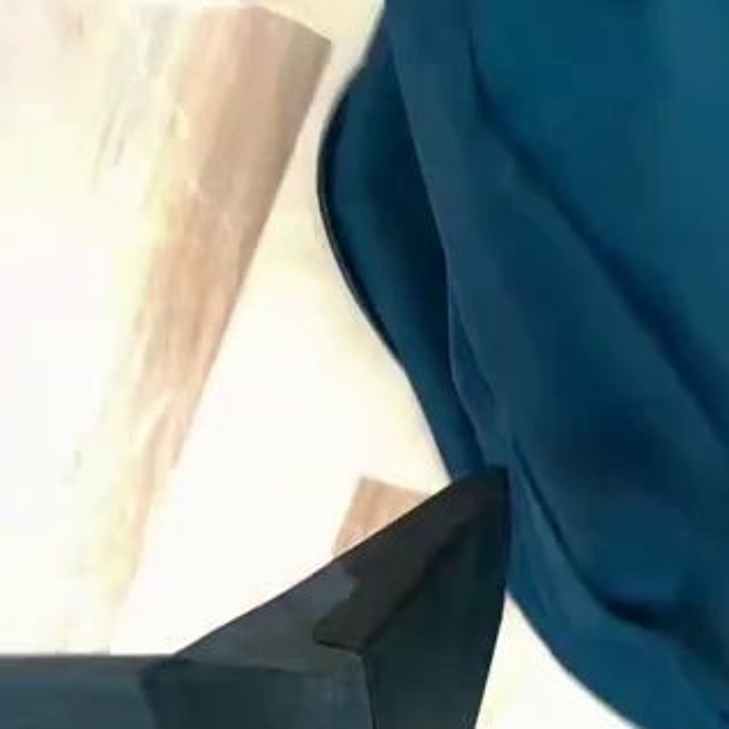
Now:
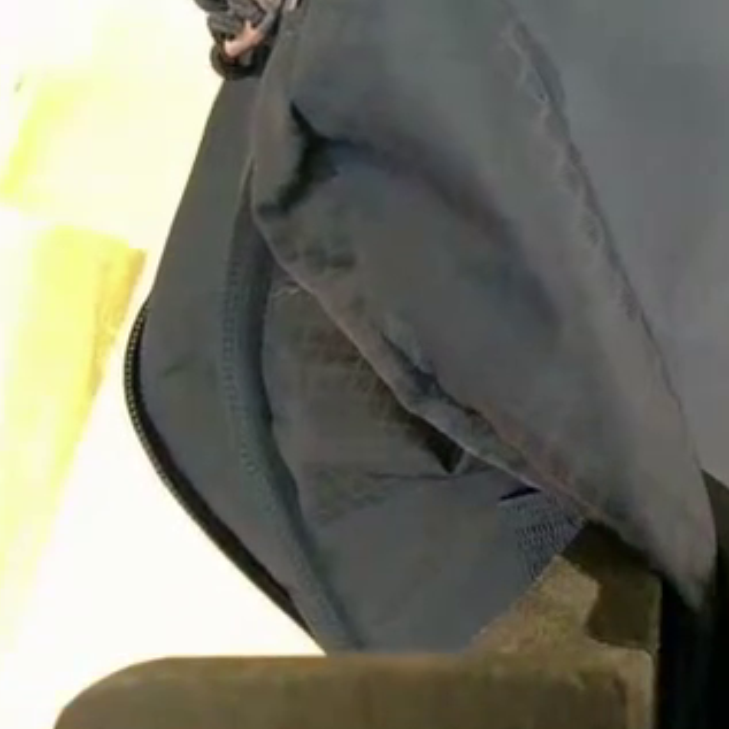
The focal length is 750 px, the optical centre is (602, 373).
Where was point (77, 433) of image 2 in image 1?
[264, 205]
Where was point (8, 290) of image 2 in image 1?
[209, 62]
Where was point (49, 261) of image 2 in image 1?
[245, 36]
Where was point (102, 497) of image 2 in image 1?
[284, 268]
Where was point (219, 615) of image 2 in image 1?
[377, 387]
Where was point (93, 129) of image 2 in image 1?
out of view
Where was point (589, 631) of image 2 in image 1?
on the gripper
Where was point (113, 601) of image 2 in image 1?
[290, 363]
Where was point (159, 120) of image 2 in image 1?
out of view
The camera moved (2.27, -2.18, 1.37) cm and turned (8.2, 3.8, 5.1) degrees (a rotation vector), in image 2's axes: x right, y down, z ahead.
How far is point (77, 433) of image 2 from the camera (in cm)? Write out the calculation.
Match in image 1: (264, 205)
Lens distortion: too large to triangulate
Depth ≈ 17.6 cm
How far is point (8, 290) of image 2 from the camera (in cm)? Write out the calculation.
Match in image 1: (209, 62)
Lens distortion: too large to triangulate
Depth ≈ 17.0 cm
